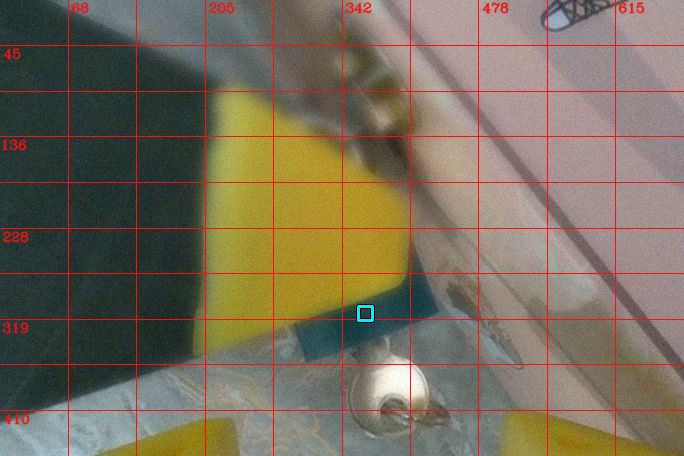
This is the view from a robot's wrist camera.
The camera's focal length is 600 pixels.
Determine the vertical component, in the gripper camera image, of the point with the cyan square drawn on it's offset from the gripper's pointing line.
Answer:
Up 1.4 cm.
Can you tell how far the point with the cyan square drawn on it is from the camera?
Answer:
~10.1 cm.
